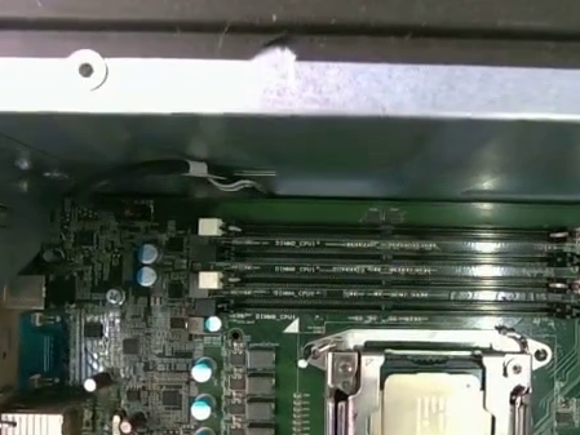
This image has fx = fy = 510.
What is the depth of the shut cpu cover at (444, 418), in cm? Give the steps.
True size ≈ 8.2 cm
Edge pixels: (325, 417), (528, 419)
Apparent size = √((528 − 325)² + (419 − 417)²) = 203 px
Distance = focal length × true size ÷ apparent size = 510 × 8.2 ÷ 203 = 20.6 cm
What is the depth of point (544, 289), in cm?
20.8
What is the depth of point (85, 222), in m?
0.209
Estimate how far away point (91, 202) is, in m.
0.209
